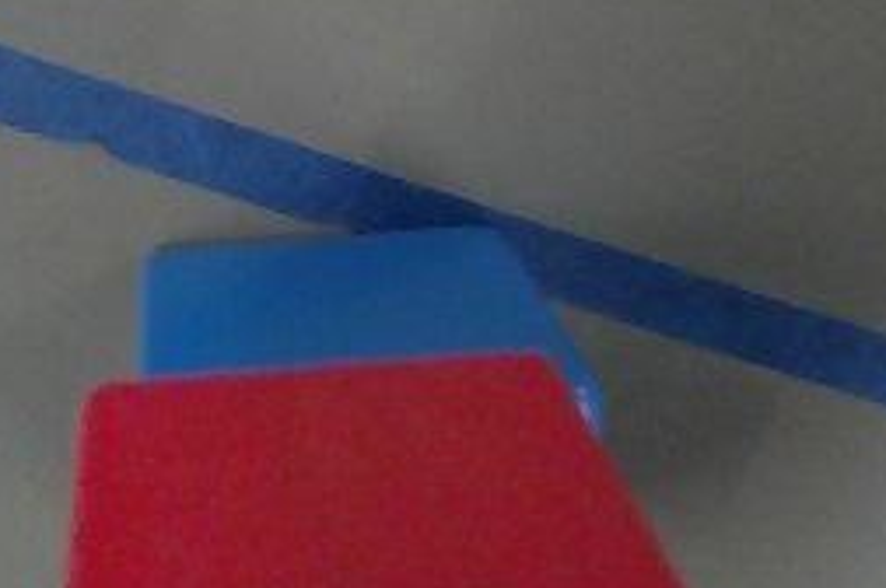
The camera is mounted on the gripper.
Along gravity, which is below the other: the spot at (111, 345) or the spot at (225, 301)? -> the spot at (111, 345)
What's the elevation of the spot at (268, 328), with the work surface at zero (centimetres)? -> 2.9 cm
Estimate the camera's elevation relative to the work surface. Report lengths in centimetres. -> 20.5 cm
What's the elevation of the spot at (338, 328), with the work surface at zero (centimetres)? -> 3.1 cm
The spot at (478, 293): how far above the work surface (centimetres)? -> 2.3 cm
